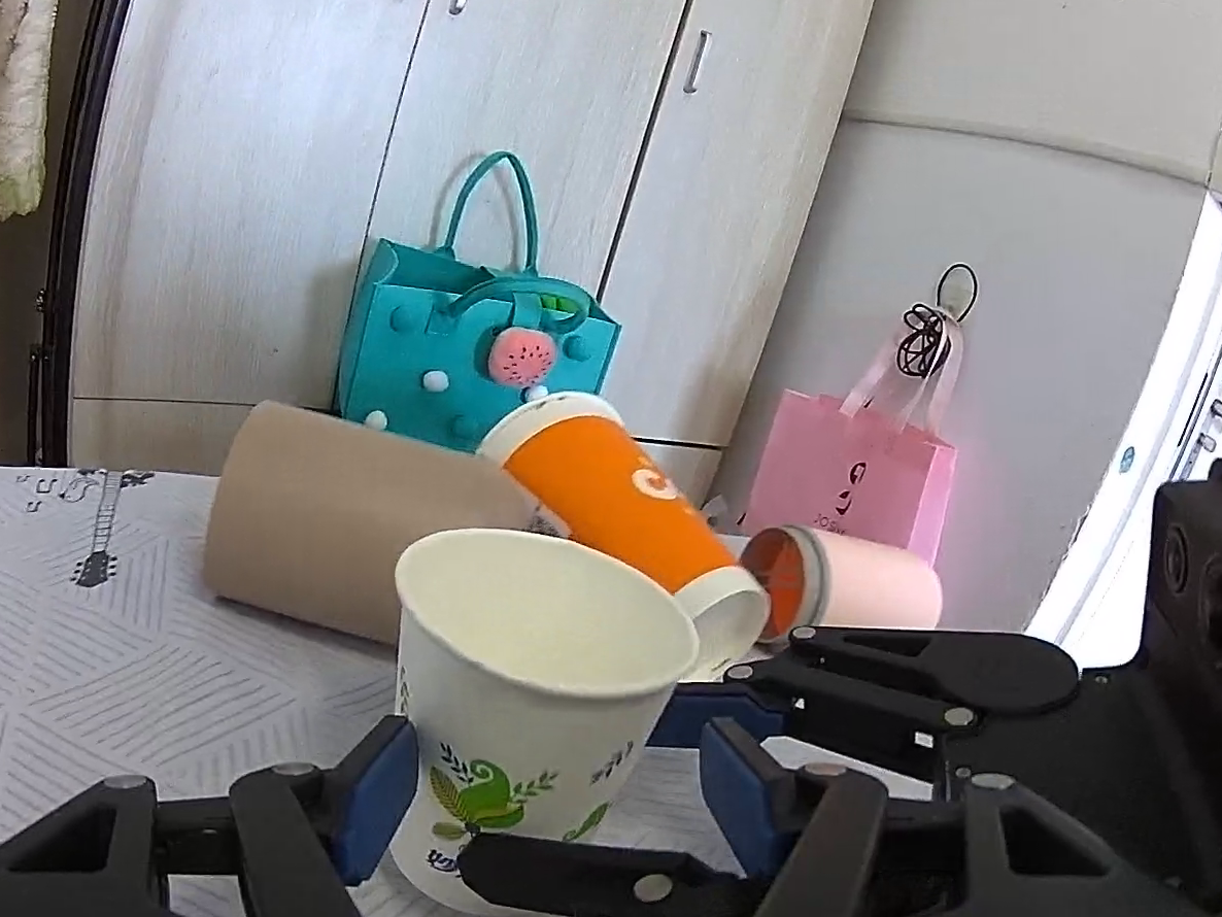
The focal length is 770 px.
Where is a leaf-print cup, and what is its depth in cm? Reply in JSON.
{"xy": [545, 654], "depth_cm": 18.0}
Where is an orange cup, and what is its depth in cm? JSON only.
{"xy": [563, 445], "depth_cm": 33.9}
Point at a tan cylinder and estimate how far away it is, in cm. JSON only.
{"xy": [316, 510], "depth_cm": 24.5}
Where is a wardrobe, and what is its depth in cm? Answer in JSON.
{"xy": [287, 96], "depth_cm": 73.6}
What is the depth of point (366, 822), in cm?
11.3
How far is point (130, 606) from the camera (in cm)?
25.3
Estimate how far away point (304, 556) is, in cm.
24.9
